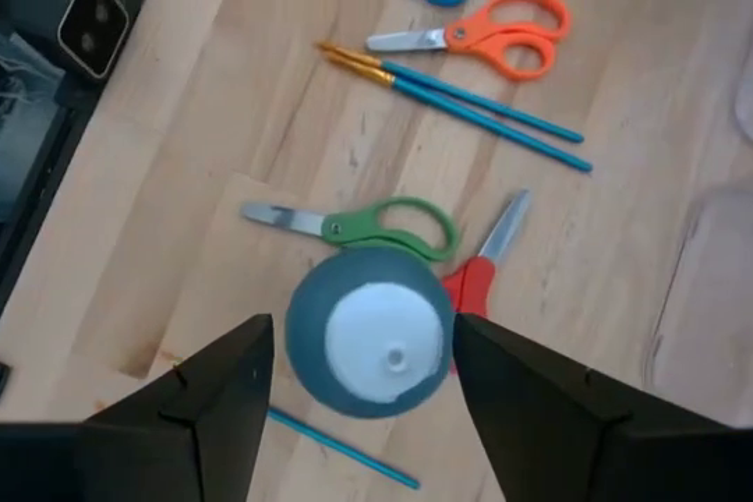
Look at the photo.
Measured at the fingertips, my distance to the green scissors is 0.149 meters.
